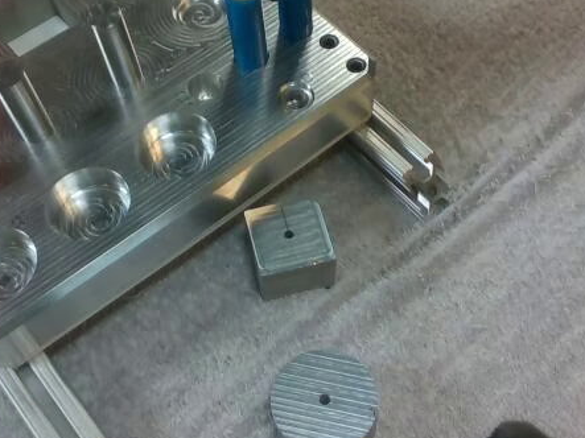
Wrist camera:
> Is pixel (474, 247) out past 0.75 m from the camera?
no
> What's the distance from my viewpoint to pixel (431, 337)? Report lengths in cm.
40.7 cm
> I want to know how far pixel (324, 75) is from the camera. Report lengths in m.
0.423 m
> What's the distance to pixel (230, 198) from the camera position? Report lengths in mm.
413 mm
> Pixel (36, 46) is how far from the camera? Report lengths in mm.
443 mm
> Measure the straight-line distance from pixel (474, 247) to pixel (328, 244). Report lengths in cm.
8.4 cm
